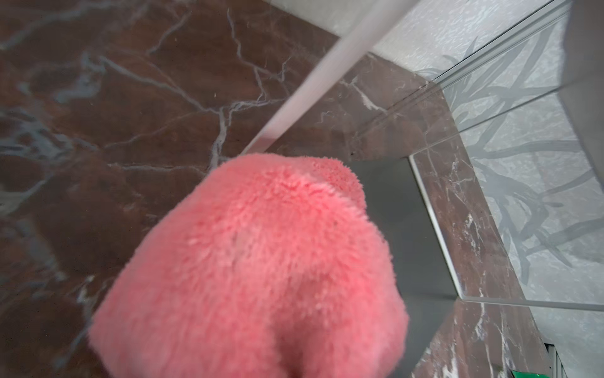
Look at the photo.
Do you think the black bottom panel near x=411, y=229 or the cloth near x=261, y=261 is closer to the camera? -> the cloth
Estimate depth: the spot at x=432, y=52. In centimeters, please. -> approximately 49.6cm
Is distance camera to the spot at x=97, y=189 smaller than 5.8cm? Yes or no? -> no
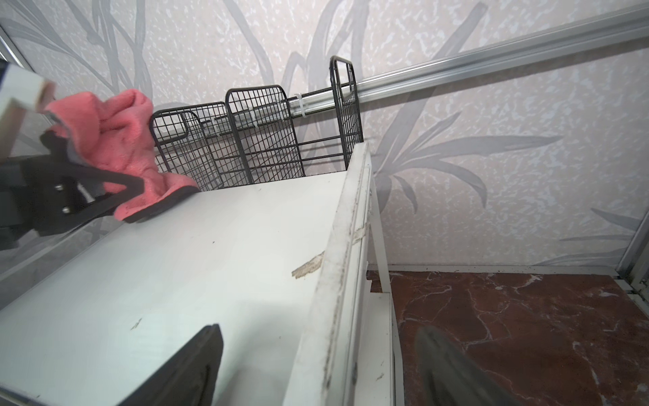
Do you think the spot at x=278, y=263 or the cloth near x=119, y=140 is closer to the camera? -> the spot at x=278, y=263
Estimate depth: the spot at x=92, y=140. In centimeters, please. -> approximately 22.8cm
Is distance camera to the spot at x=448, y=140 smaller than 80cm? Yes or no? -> yes
